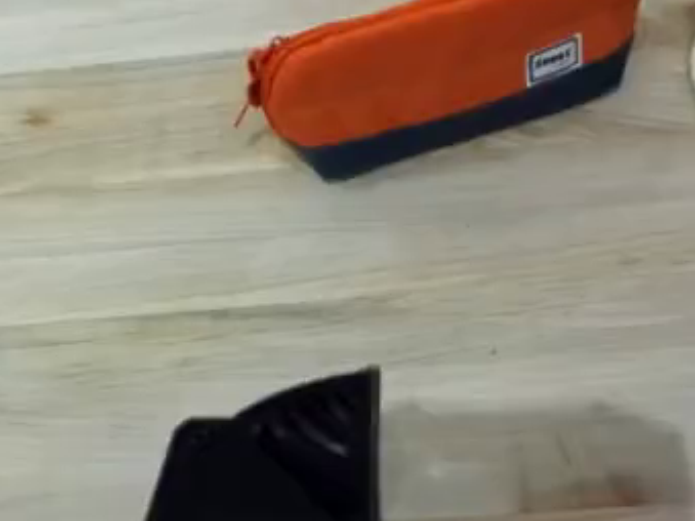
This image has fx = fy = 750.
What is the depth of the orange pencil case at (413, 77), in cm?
45.1
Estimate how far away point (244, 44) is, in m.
0.533
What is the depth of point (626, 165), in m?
0.478
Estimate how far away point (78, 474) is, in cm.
47.0
